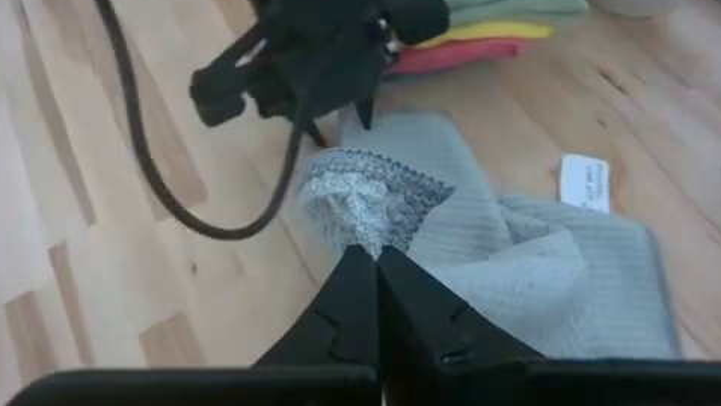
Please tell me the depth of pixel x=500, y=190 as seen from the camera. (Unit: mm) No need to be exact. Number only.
393
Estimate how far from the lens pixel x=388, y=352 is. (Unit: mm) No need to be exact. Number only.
87
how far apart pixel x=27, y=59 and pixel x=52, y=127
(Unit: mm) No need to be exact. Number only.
96
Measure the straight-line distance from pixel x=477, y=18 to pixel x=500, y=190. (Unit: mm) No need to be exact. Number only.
133
